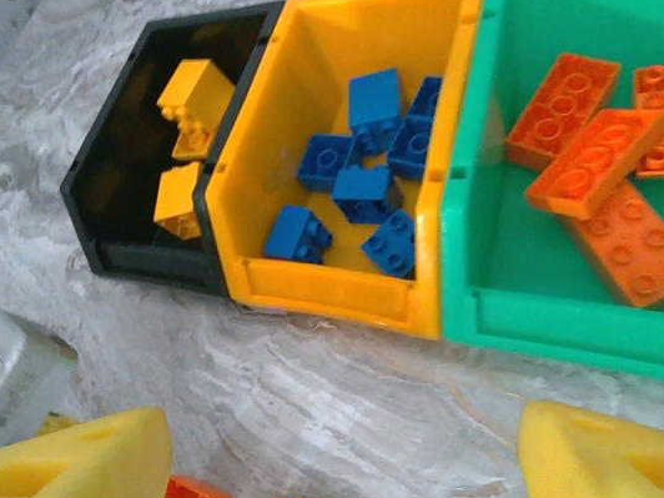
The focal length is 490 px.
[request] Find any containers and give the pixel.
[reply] 335,297
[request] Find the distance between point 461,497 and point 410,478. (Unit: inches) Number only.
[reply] 1.0
